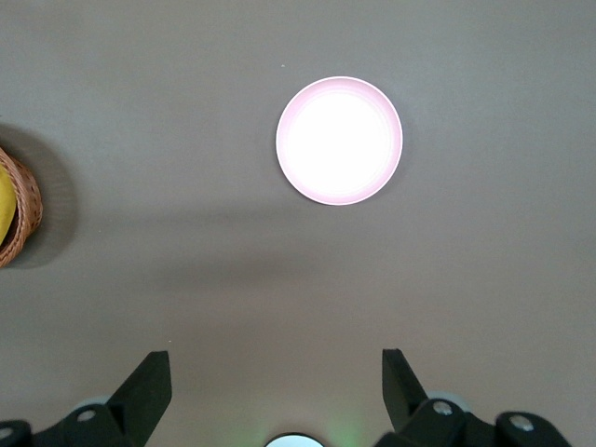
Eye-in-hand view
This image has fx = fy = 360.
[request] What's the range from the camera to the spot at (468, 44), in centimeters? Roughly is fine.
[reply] 55
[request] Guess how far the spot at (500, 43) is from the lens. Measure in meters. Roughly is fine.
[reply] 0.54
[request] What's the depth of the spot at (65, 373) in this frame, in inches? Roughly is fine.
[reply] 28
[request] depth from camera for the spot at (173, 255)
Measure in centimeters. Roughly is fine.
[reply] 64
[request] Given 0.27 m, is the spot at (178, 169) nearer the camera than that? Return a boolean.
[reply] false
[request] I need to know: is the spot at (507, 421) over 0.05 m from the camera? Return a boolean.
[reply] true
